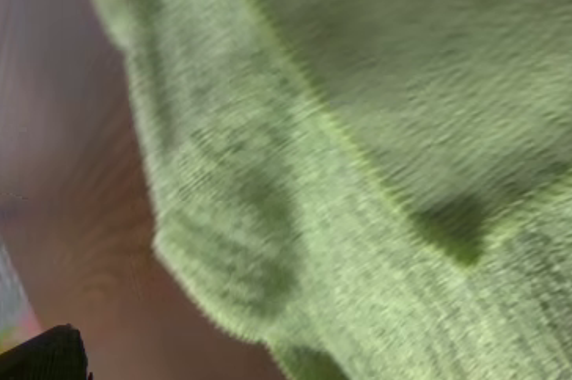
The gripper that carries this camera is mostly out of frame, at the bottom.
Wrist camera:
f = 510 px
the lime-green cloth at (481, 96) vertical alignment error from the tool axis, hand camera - 4 cm up
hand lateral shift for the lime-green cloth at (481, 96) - 3 cm right
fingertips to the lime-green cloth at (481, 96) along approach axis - 4 cm
